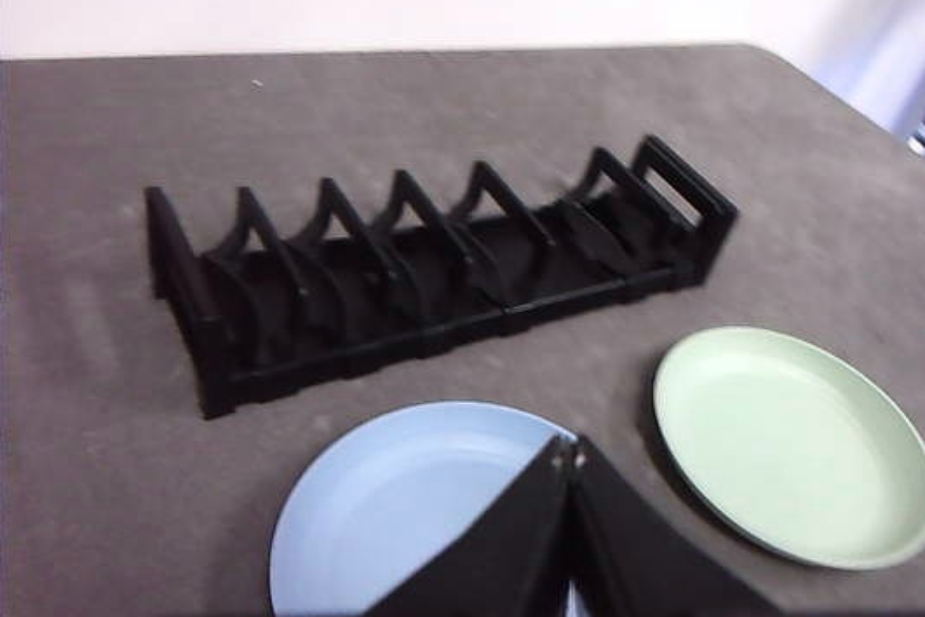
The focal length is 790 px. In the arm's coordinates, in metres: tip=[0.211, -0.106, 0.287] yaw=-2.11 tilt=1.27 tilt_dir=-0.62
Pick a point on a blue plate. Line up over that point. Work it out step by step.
Blue plate: at (406, 502)
Going straight down, the gripper lands: below the picture
Gap right in the picture ≈ -0.024 m
Gap up in the picture ≈ 0.187 m
Picture right, in the arm's axes = (cos(yaw), sin(yaw)) = (cos(-2.11), sin(-2.11)) = (-0.513, -0.858)
Picture up, in the arm's axes = (-sin(yaw), cos(yaw)) = (0.858, -0.513)
Move = gap right × picture right + gap up × picture up = -0.024 × (-0.513, -0.858) + 0.187 × (0.858, -0.513) = (0.173, -0.075) m
Goal = tip + move = (0.211, -0.106) + (0.173, -0.075) = (0.384, -0.181) m
Distance to move = √(0.173² + (-0.075)²) = 0.189 m
Lined up before moving (within 0.02 m)? 0.189 ≥ 0.02, so no
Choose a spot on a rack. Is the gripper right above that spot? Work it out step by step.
Rack: at (436, 258)
Going straight down, the gripper lands: below the picture
Gap right in the picture ≈ -0.036 m
Gap up in the picture ≈ 0.363 m
Picture right, in the arm's axes = (cos(yaw), sin(yaw)) = (cos(-2.11), sin(-2.11)) = (-0.513, -0.858)
Picture up, in the arm's axes = (-sin(yaw), cos(yaw)) = (0.858, -0.513)
Move = gap right × picture right + gap up × picture up = -0.036 × (-0.513, -0.858) + 0.363 × (0.858, -0.513) = (0.330, -0.155) m
Goal = tip + move = (0.211, -0.106) + (0.330, -0.155) = (0.541, -0.261) m
Distance to move = √(0.330² + (-0.155)²) = 0.365 m
Lined up (within 0.02 m)? 0.365 ≥ 0.02, so no
